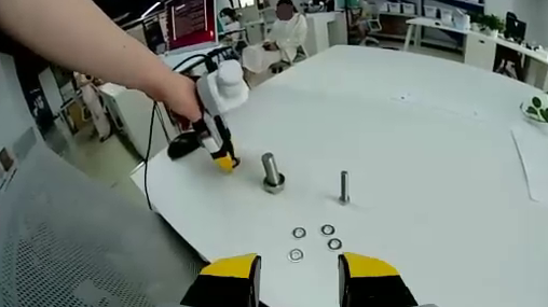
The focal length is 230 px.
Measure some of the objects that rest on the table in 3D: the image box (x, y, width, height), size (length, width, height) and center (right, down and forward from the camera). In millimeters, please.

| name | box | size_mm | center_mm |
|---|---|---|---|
| silver metal bolt | [262, 152, 23, 42] | [33, 21, 64] | [-2, 36, 358] |

